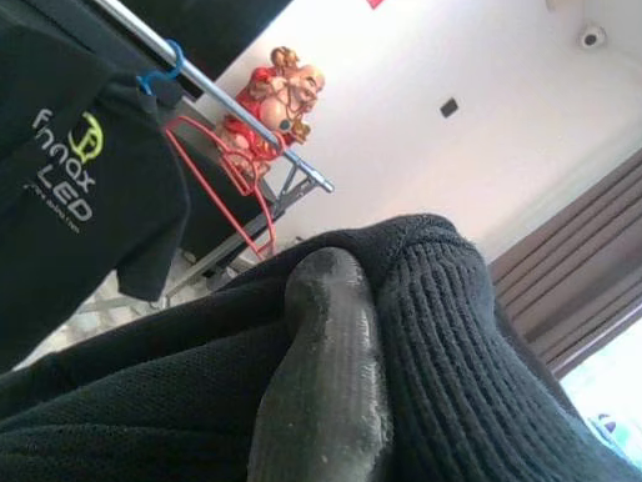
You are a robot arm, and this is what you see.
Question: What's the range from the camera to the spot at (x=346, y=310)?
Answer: 7.5 cm.

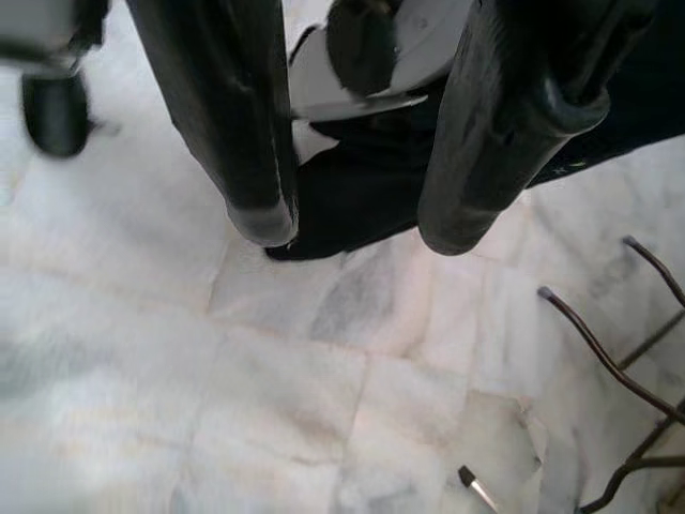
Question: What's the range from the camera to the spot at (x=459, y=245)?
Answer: 10.4 cm.

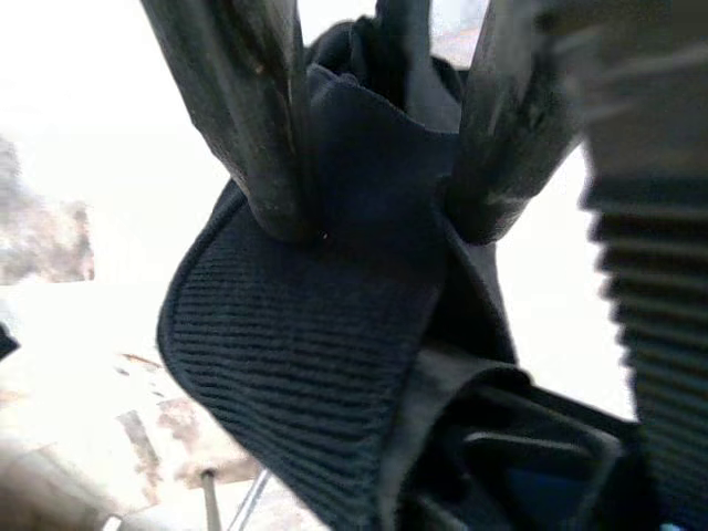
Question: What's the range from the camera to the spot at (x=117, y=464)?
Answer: 109.4 cm.

